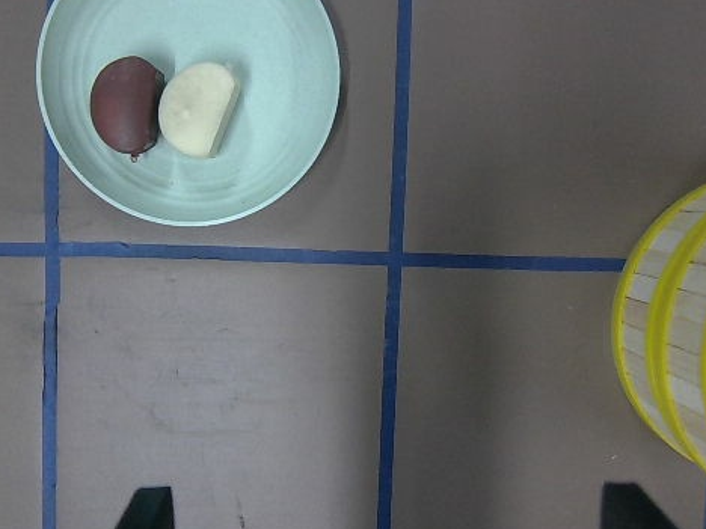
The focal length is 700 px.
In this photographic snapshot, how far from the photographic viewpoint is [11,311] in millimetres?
488

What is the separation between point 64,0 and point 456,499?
0.442 m

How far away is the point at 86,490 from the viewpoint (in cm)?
50.2

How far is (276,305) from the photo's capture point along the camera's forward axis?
497 mm

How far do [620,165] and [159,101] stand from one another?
0.324 m

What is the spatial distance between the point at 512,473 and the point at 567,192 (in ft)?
0.682

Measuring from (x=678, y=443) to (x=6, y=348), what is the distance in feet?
1.502

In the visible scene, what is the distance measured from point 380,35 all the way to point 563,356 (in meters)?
0.263

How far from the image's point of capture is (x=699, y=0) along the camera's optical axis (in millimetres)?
492

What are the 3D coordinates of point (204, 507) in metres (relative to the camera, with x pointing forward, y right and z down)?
(0.507, -0.108, 0.176)

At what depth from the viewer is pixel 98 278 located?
489 mm

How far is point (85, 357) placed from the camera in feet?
1.619

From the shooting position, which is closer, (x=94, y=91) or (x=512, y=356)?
(x=94, y=91)

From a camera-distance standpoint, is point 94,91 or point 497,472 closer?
point 94,91

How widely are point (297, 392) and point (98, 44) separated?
280 millimetres

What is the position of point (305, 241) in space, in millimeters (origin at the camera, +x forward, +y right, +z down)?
(494, -34, -16)

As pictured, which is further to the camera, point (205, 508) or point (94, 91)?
point (205, 508)

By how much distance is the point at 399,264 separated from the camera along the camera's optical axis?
498mm

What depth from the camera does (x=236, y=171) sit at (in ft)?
1.587

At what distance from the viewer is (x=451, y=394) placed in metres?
0.508

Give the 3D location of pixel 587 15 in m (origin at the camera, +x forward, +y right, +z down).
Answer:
(0.489, 0.164, -0.174)
